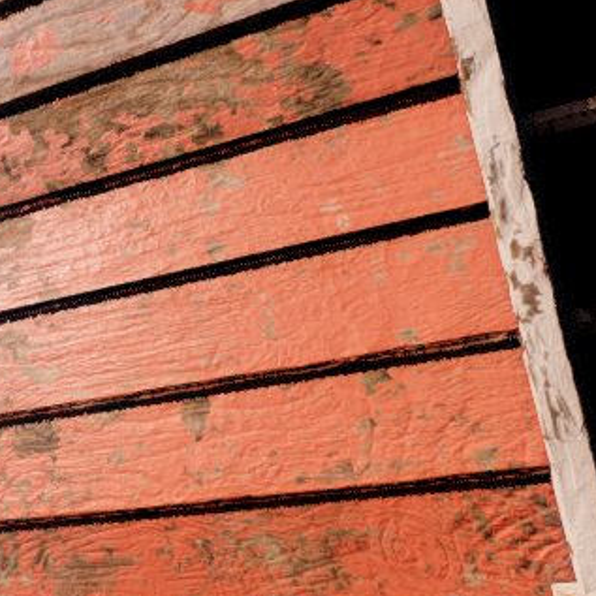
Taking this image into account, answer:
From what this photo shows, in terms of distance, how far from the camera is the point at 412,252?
3.51 feet

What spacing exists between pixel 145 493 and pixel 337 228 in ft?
1.99

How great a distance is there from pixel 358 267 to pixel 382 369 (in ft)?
0.59

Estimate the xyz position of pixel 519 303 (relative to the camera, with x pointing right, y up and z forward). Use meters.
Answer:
(0.33, -0.01, 1.00)

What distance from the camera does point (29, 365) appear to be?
115 centimetres

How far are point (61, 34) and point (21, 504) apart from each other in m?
0.97

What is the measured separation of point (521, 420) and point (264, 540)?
48 cm

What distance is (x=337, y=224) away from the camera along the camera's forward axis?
3.52 feet

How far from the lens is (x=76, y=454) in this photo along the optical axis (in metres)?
1.14

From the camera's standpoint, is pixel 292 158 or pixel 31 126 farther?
pixel 31 126

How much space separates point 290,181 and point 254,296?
0.22 meters

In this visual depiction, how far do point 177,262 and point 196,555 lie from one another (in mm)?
547

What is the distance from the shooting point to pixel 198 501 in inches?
43.1

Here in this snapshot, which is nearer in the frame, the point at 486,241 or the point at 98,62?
the point at 486,241

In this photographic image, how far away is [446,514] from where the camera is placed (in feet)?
3.46

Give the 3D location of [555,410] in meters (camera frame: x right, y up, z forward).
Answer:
(0.37, -0.17, 0.99)

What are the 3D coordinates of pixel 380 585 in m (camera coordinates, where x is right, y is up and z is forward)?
(0.13, -0.48, 1.06)

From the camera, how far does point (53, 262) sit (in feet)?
3.77

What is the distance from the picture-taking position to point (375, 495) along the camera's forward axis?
1074 millimetres

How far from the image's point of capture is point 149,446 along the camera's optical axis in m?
1.12
